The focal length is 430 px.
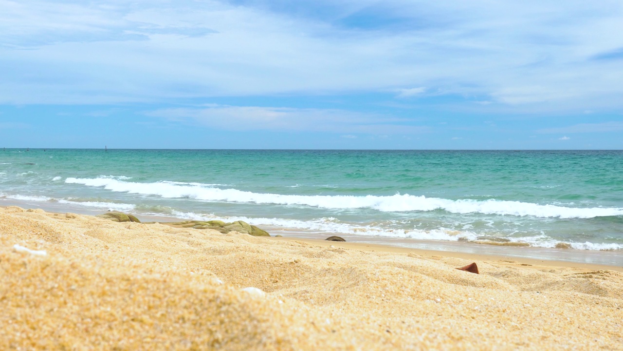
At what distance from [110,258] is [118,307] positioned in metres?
0.84

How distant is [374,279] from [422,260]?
7.77 feet

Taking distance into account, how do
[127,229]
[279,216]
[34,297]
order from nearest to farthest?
[34,297], [127,229], [279,216]

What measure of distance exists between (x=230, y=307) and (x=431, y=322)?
1.36 meters

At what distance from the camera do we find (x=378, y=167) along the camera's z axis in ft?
109

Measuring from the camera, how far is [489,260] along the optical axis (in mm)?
7645

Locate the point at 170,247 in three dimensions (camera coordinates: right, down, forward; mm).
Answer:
(-1716, 874, 5281)

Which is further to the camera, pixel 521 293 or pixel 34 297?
pixel 521 293

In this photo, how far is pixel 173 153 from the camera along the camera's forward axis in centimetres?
7912

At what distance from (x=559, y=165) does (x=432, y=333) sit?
3792cm

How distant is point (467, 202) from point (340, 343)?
1372 centimetres

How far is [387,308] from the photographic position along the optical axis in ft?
10.1

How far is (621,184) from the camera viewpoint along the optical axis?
1972cm

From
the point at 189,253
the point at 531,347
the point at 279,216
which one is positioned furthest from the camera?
the point at 279,216

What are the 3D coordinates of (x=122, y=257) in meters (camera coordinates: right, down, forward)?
(-1.41, 0.61, 3.23)

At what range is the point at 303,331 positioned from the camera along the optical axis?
1977mm

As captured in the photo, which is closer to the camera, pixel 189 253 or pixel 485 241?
pixel 189 253

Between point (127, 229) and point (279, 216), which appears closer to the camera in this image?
point (127, 229)

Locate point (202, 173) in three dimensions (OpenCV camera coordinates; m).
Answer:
(-7.30, -0.11, 29.09)

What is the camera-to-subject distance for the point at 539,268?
6.93 meters

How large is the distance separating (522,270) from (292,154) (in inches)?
2508

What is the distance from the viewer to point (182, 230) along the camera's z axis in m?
7.72

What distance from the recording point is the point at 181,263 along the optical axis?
4258mm
